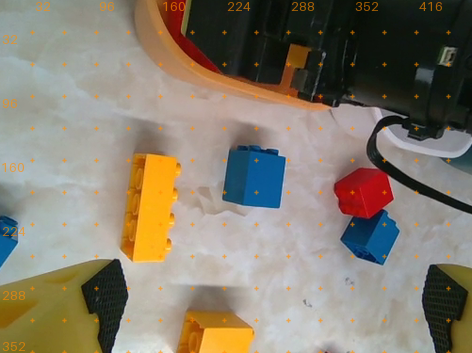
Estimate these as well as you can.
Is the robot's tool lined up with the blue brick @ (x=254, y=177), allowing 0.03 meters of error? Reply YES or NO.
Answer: NO.
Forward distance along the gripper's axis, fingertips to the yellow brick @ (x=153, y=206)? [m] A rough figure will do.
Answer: 0.11 meters.
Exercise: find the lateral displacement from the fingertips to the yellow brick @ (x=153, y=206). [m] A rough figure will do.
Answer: Left by 0.07 meters.
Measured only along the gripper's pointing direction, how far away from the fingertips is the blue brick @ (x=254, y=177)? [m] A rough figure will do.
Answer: 0.15 meters.
